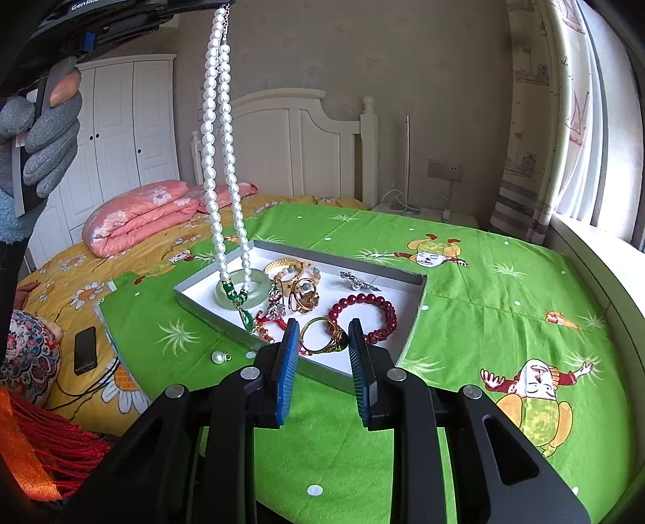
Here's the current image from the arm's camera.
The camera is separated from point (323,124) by 119.9 centimeters.
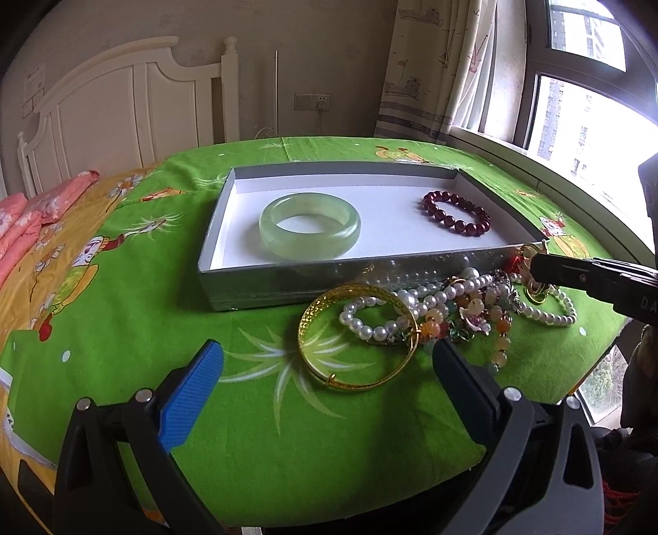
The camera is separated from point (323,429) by 9.6 centimeters.
